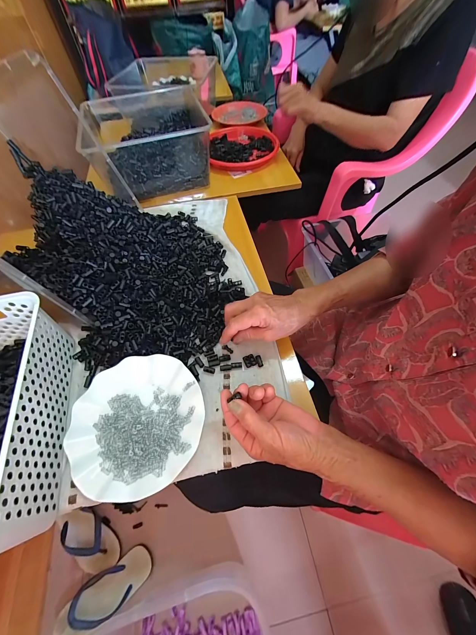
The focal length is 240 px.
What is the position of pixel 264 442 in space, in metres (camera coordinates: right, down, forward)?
(0.030, 0.141, 0.273)

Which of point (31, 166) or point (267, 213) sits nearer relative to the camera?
point (31, 166)

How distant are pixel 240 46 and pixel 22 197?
1696 millimetres

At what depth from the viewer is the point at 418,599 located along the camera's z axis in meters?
0.576

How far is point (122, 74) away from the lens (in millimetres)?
933

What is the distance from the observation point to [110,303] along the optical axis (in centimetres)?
40.8

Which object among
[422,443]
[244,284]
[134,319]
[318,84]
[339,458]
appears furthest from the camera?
[318,84]

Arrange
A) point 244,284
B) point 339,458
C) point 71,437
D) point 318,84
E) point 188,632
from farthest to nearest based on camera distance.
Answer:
point 318,84 > point 188,632 > point 244,284 > point 71,437 > point 339,458

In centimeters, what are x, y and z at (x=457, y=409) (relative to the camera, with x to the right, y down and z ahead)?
(19.5, 8.1, 21.5)

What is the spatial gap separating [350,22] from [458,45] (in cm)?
34.9

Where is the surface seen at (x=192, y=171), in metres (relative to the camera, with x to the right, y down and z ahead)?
(-0.116, -0.377, 0.630)

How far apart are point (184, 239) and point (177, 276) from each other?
11.3 cm

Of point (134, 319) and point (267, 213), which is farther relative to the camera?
point (267, 213)

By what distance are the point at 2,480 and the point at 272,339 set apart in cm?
33.8

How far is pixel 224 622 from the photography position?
572mm

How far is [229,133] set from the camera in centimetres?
81.7

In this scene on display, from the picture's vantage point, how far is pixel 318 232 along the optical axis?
847 mm

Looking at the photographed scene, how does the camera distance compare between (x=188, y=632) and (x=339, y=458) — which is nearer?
(x=339, y=458)

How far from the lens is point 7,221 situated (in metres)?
0.430

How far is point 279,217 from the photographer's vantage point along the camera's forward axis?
831mm

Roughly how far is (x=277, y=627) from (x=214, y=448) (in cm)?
60.5

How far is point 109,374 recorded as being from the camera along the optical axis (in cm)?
37.8

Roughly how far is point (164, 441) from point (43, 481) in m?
0.141
